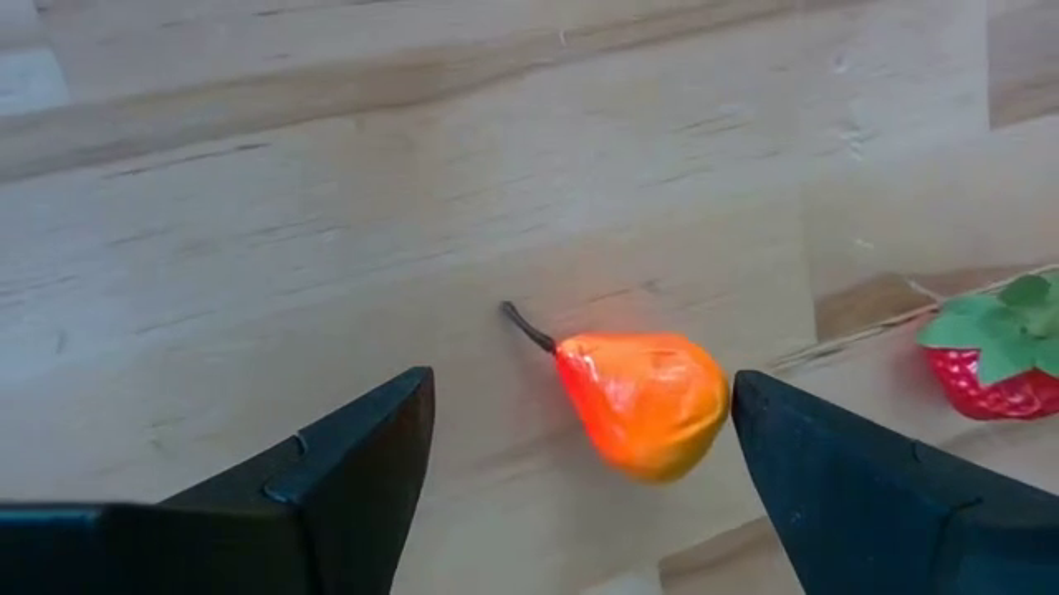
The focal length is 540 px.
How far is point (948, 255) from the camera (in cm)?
15.4
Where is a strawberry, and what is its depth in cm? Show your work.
Location: (990, 337)
Edges: (988, 295), (988, 418)
Size in the image = 418 - 295 = 123 px
Actual size: about 3.3 cm
Distance from the camera = focal length * actual size / size in the image = 540 * 3.3 / 123 = 14.5 cm
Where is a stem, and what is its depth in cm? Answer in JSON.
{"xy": [538, 337], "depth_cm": 12.1}
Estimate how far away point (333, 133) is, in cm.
10.4
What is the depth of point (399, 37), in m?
0.10
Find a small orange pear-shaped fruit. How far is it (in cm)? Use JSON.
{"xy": [646, 382], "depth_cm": 10.3}
